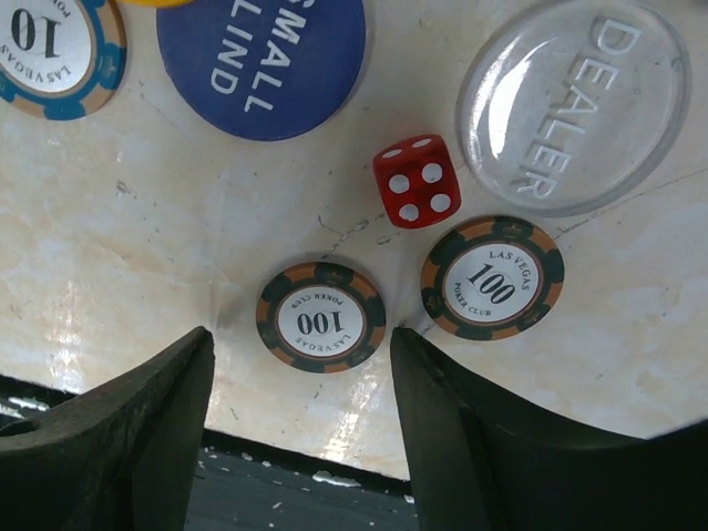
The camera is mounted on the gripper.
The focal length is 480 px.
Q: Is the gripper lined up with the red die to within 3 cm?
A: nope
